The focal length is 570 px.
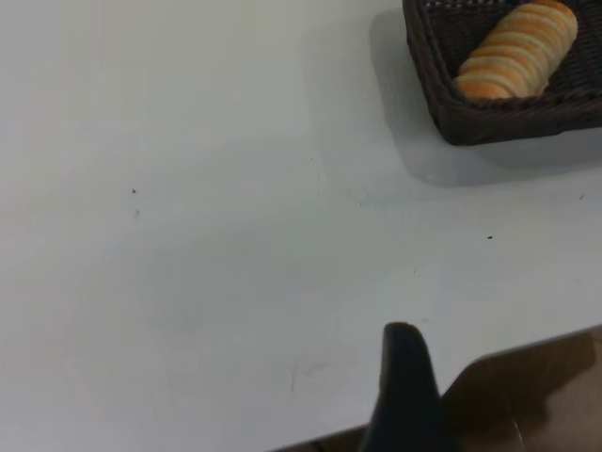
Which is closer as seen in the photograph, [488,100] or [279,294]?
[488,100]

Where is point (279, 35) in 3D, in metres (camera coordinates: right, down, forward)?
(-0.027, -0.191, 0.558)

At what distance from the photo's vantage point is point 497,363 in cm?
43.3

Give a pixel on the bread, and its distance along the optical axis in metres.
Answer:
[520,49], 0.464 metres

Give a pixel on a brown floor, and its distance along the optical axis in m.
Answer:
(537,395), 1.031 m

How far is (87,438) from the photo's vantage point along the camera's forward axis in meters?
0.41

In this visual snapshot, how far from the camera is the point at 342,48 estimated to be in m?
0.55

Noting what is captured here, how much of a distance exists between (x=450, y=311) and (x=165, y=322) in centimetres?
22.0

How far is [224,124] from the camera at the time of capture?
0.52m

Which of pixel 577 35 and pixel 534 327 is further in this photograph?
pixel 577 35

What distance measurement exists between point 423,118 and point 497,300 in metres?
0.17

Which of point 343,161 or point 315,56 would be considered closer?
point 343,161

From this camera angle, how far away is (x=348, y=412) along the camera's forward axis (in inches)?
16.39

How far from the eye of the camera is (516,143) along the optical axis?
19.89 inches

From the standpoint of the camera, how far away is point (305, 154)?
0.50m

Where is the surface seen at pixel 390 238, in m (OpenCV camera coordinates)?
(0.068, 0.005, 0.471)

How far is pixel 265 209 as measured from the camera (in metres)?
0.48

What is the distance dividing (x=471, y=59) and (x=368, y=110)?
9.7cm

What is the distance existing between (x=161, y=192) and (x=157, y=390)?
164mm
